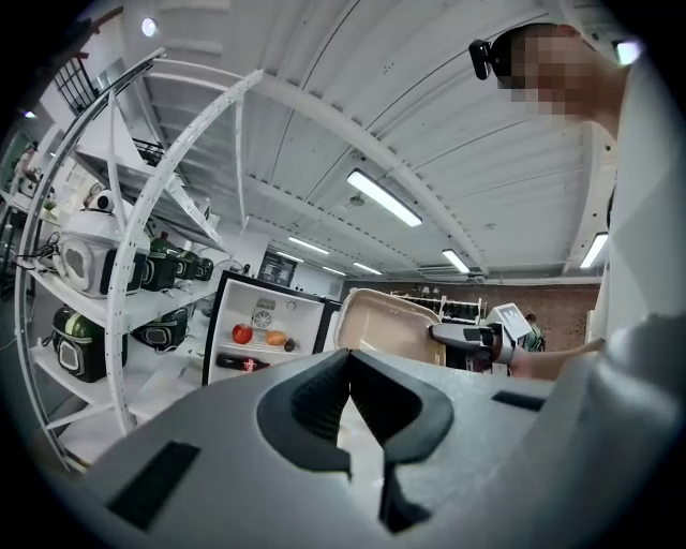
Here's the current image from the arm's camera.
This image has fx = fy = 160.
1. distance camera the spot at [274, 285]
55 centimeters
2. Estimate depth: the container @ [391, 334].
23 centimeters
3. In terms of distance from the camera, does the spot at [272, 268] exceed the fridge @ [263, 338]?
Yep
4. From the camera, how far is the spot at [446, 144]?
119 centimeters
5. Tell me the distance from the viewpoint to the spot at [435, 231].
275 centimeters
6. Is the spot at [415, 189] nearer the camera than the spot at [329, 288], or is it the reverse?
The spot at [415, 189]
